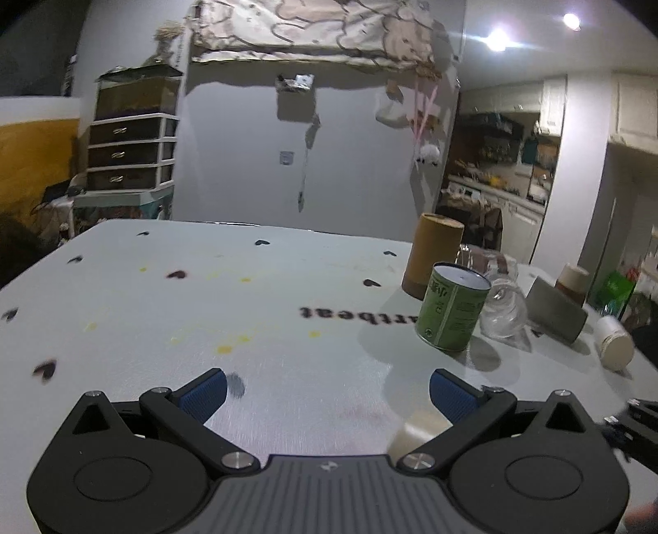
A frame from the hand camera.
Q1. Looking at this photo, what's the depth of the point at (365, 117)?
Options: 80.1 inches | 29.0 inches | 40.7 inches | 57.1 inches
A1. 40.7 inches

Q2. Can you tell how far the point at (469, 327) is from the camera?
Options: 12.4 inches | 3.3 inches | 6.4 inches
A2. 12.4 inches

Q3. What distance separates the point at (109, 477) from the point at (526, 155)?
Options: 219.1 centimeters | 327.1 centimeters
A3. 327.1 centimeters

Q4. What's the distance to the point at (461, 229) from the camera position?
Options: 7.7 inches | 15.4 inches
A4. 15.4 inches

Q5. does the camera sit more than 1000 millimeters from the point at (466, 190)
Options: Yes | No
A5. Yes

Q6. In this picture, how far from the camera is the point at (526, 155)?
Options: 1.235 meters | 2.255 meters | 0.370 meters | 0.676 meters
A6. 2.255 meters

